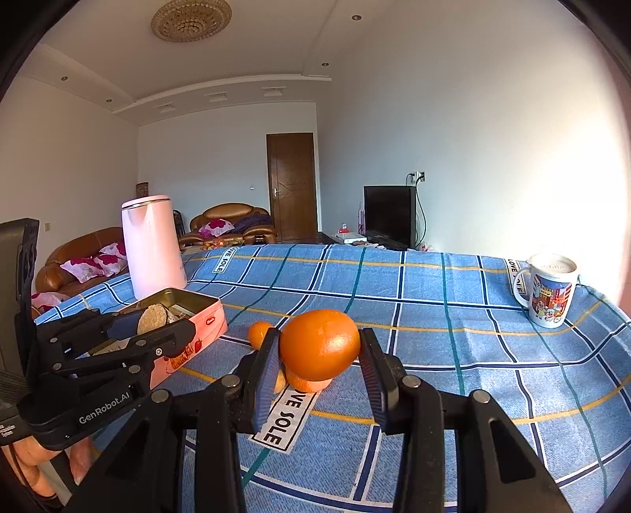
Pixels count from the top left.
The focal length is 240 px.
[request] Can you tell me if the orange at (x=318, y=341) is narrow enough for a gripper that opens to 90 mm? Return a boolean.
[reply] true
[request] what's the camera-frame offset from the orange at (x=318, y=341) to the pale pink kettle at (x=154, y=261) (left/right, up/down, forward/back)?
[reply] left: 341 mm / up: 52 mm / forward: 318 mm
